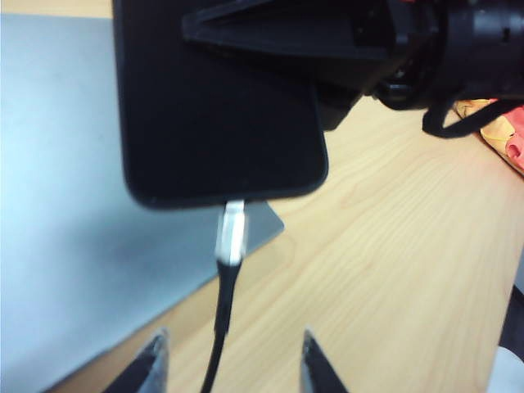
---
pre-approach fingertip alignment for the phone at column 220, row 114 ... left by 10 mm / up by 37 mm
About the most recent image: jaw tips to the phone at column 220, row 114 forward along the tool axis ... 78 mm
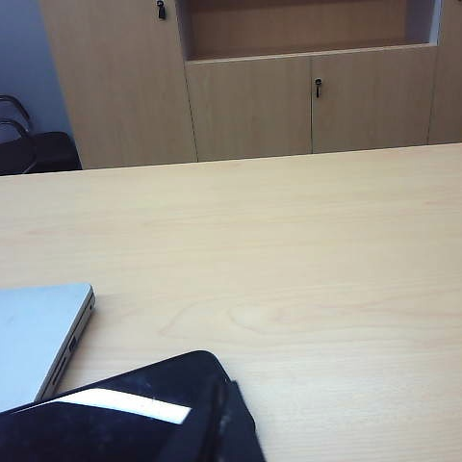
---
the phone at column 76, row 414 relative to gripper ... left by 102 mm / down by 142 mm / forward by 97 mm
